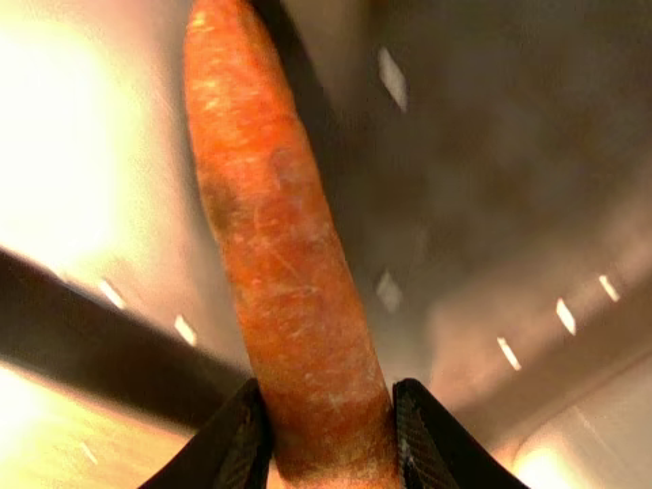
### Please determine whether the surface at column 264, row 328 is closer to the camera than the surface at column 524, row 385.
Yes

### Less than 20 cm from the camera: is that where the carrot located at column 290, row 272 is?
Yes

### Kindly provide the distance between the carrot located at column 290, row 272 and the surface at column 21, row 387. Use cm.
7.7

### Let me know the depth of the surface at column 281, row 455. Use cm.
8.3

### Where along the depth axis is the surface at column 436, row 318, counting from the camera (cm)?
11.7

